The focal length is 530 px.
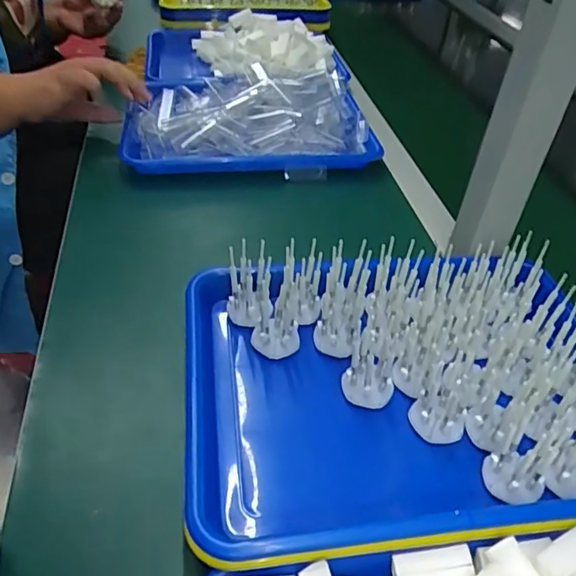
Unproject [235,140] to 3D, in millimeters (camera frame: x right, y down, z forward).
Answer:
(-67, -185, 672)

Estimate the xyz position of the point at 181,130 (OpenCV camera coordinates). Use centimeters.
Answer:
(-13.8, -20.3, 68.8)

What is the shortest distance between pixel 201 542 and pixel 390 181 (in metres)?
0.51

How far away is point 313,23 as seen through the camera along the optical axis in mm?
1000

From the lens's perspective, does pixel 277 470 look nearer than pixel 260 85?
Yes

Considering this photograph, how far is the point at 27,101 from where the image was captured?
0.70 meters

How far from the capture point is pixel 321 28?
1010 mm

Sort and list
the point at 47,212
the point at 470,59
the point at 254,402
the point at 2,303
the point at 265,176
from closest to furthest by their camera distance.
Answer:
1. the point at 254,402
2. the point at 265,176
3. the point at 47,212
4. the point at 2,303
5. the point at 470,59

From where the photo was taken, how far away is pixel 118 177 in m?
0.65

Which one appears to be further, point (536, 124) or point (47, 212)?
point (47, 212)

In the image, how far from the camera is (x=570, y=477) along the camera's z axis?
0.35 meters

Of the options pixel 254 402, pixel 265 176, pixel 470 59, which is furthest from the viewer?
pixel 470 59

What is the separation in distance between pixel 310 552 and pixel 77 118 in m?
0.65

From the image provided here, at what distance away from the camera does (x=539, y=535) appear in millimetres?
323

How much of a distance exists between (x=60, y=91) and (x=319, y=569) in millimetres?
649

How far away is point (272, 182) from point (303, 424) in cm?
37.2

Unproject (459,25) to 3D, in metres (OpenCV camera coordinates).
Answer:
(0.672, -1.028, 2.085)

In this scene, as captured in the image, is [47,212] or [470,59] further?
[470,59]

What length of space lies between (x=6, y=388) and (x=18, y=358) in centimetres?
8.8

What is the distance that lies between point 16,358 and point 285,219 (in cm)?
86.1

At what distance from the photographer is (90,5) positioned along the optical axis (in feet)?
3.26

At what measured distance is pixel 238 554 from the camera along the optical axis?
0.974 feet

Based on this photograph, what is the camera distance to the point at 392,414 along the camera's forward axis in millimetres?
397
